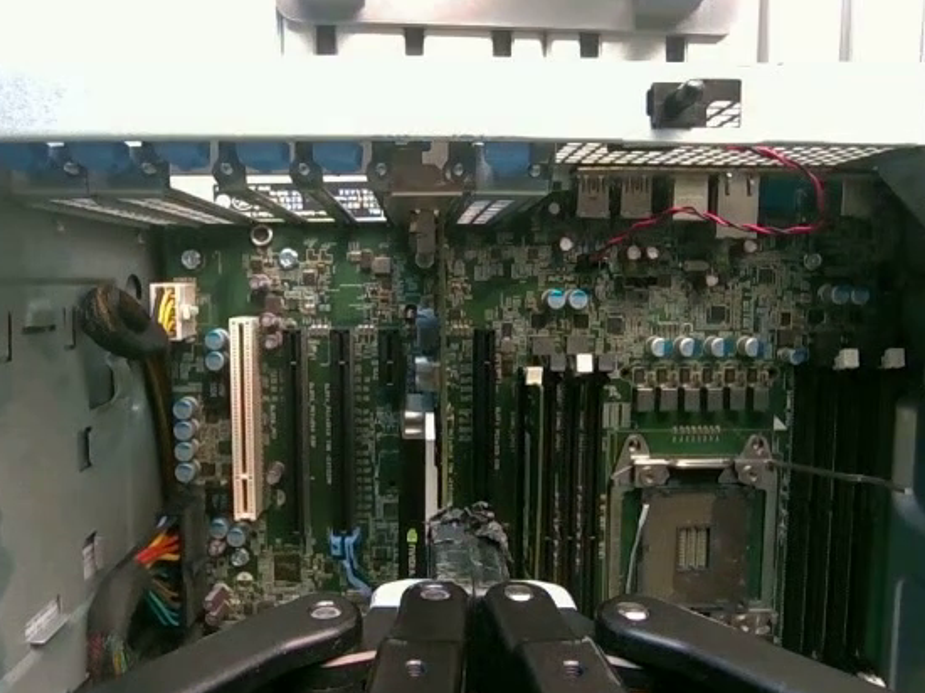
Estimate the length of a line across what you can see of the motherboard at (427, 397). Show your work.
Real size ~ 27.5 cm
Opposite edges: (173, 392), (793, 406)
Size in pixels = sqrt((793 - 173)**2 + (406 - 392)**2) = 620 px
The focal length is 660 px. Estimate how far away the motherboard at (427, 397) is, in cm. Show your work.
Depth = focal length * real size / size in pixels = 660 * 27.5 / 620 = 29.3 cm
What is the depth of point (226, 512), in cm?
29.0
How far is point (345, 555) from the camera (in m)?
0.286
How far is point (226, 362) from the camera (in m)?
0.283
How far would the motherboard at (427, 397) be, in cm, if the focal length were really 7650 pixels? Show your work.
Depth = focal length * real size / size in pixels = 7650 * 27.5 / 620 = 339.3 cm
